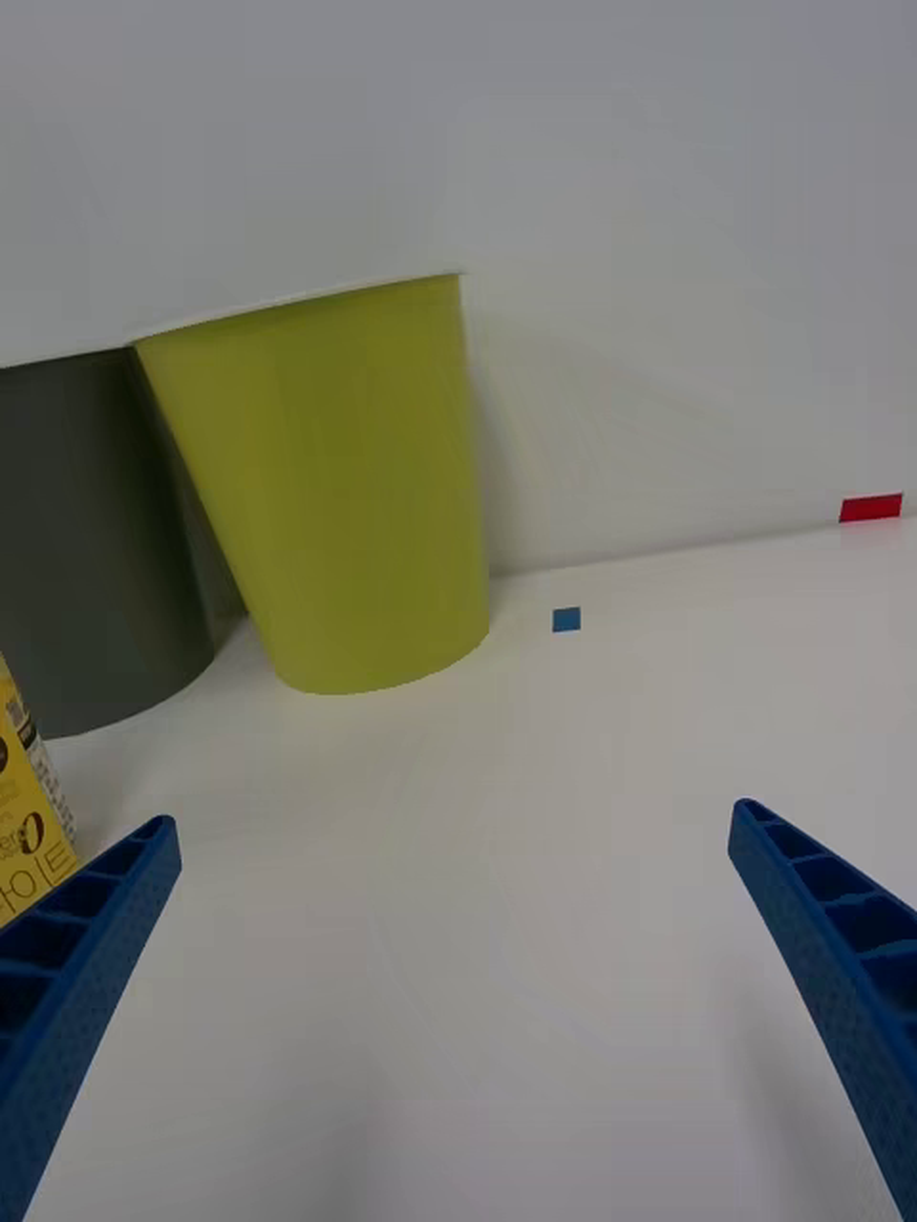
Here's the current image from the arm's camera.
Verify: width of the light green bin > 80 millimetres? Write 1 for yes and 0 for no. 1
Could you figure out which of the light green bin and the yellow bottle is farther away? The light green bin
